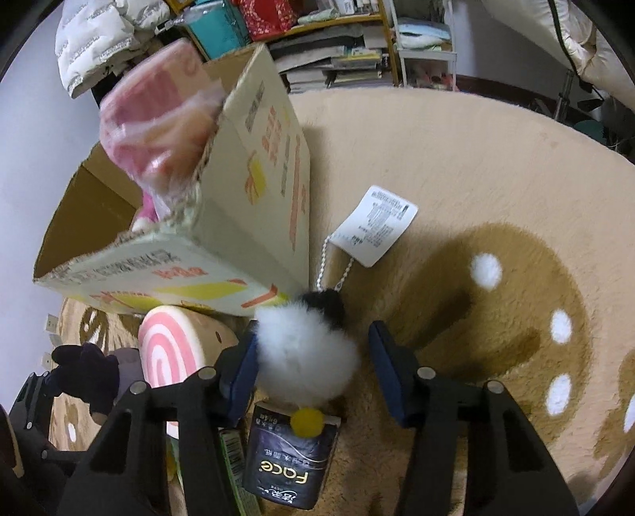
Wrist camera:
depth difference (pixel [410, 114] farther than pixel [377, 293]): 0.06 metres
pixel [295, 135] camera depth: 0.16 metres
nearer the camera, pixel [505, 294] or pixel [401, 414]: pixel [401, 414]
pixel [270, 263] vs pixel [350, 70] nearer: pixel [270, 263]
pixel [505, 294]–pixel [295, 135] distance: 0.17 metres
